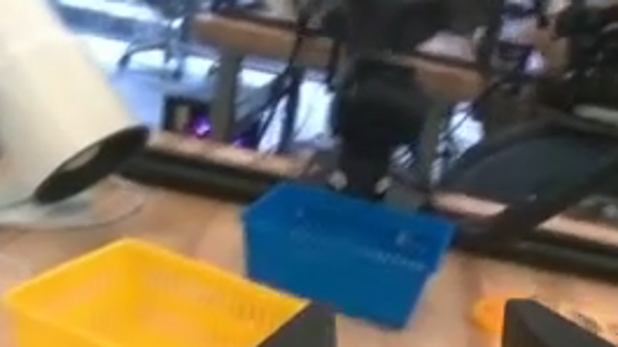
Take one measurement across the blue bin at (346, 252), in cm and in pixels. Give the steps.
True size ≈ 14.3 cm
Opposite edges: (242, 228), (427, 276)
Size in the image = sqrt((427 - 242)^2 + (276 - 228)^2) = 191 px
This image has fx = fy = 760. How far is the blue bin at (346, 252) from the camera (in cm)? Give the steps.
Depth = focal length * true size / size in the image = 760 * 14.3 / 191 = 56.9 cm
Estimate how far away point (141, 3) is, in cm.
413.1
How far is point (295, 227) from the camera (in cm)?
66.5
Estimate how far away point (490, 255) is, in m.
0.74
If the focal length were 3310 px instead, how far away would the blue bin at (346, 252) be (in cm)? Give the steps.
Depth = focal length * true size / size in the image = 3310 * 14.3 / 191 = 247.8 cm
